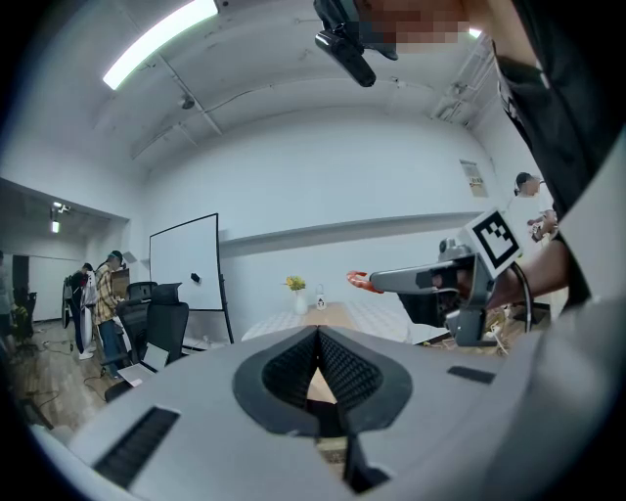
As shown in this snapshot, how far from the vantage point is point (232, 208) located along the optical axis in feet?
4.539

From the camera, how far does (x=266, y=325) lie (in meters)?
0.952

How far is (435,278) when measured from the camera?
0.142 metres

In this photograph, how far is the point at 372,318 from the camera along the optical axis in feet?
2.900

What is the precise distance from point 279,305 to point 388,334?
1.061m

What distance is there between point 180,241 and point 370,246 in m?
1.946

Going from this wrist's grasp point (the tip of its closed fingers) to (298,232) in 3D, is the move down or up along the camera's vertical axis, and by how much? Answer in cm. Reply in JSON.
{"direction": "up", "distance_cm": 24.2}

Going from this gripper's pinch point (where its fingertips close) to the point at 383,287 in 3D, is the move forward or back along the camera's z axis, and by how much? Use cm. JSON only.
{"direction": "forward", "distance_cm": 7.0}

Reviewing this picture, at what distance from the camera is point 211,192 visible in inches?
56.06

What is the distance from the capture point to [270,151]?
141.1 centimetres

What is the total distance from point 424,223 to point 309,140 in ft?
5.052

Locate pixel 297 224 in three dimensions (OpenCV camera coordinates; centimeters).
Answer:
(-14.6, -24.8, 132.0)

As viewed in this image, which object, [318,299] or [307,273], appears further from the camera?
[307,273]

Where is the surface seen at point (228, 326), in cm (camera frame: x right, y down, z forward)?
(-76.4, 66.8, 112.9)

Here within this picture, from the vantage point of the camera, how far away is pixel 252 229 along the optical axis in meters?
1.347

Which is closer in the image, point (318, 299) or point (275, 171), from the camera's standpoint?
point (318, 299)

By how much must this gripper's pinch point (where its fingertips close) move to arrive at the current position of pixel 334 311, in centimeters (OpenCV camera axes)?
(15.1, 42.1, 100.1)

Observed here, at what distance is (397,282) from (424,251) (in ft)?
5.138

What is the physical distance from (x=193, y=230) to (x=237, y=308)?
0.937m

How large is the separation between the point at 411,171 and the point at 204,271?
2.294 metres

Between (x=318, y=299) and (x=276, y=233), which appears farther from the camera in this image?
(x=276, y=233)

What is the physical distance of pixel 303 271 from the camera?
1411 mm

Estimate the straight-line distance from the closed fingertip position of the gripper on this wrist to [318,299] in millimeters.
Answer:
1126

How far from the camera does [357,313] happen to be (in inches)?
39.64

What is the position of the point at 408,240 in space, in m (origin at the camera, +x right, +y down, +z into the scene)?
(0.962, -0.118, 1.351)
